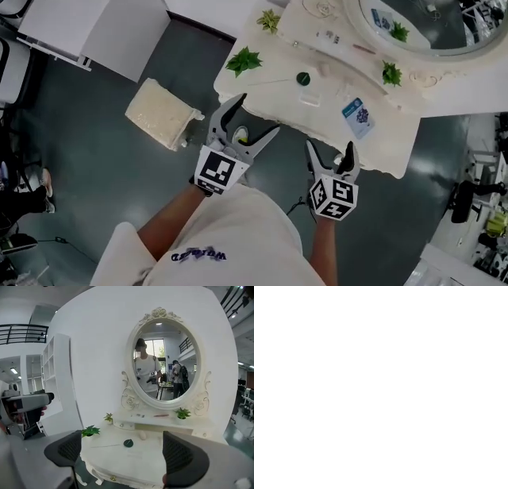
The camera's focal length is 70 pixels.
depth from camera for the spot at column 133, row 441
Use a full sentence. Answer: In camera coordinates, the spot at column 133, row 441 has a depth of 14.7 in.
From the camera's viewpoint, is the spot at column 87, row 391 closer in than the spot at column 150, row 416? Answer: No
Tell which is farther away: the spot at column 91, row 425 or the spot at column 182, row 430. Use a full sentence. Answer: In terms of distance to the camera, between the spot at column 91, row 425 and the spot at column 182, row 430 the larger belongs to the spot at column 91, row 425.
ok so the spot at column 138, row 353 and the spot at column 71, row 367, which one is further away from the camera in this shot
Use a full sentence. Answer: Of the spot at column 138, row 353 and the spot at column 71, row 367, the one sitting further away is the spot at column 71, row 367.
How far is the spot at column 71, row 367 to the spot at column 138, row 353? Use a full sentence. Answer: The estimated distance from the spot at column 138, row 353 to the spot at column 71, row 367 is 41.4 in.
